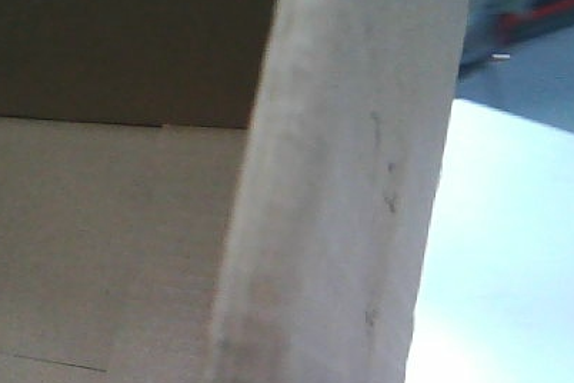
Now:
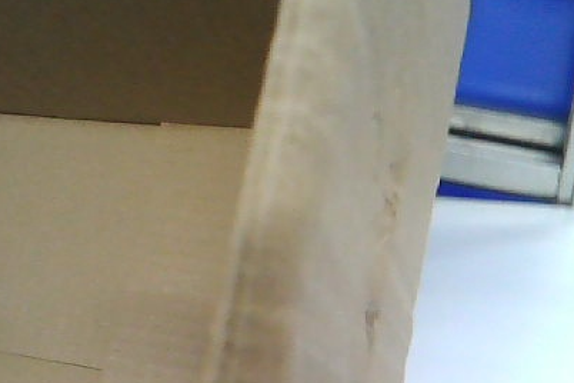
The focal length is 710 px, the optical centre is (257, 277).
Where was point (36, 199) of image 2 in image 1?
[47, 207]
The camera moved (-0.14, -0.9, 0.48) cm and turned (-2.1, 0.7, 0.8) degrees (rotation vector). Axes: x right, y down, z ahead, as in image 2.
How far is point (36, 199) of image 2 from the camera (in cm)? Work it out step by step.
In image 1: (47, 207)
Lens distortion: small
Corrected for the turn = (47, 207) rotated by (2.1, -0.7, -0.8) degrees = (35, 183)
Shift in y = 183 - 199 = -16 px
Pixels from centre = 183 - 277 = -94 px
Depth = (focal length × move down - pixels from centre × move ahead) / shift = (710 × (-0.9) - (-94) × 0.48) / (-16) = (-639 - (-45.12)) / (-16) = -593.88 / (-16) = 37.1 cm
